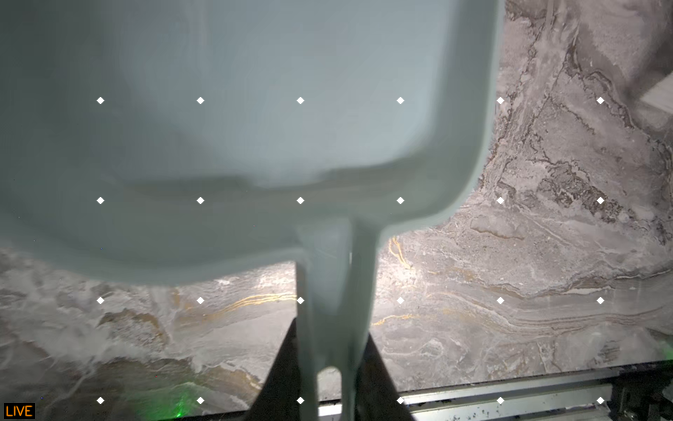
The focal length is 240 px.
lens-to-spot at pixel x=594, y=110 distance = 25.7 cm
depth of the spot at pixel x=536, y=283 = 26.4 cm
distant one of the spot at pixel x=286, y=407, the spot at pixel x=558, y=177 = The spot at pixel x=558, y=177
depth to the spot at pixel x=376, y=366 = 7.2 cm
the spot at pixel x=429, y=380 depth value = 25.1 cm
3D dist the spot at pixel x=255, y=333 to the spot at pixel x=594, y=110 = 41.4 cm
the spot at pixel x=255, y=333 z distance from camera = 21.4 cm
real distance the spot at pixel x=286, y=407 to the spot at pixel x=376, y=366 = 2.8 cm
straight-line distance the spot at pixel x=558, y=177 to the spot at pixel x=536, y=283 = 11.2 cm
